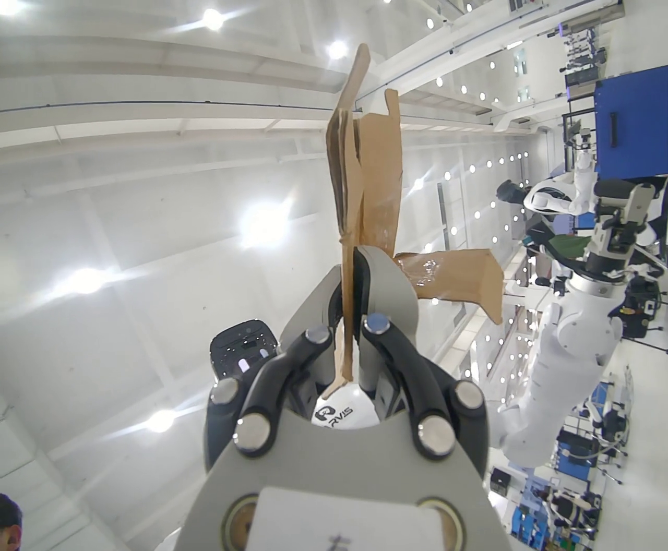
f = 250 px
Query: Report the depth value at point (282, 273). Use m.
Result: 4.07 meters
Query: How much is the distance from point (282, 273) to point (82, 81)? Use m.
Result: 3.25 meters
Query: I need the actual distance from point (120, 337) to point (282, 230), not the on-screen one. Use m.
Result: 2.57 meters
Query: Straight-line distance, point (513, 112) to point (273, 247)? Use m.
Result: 6.89 meters
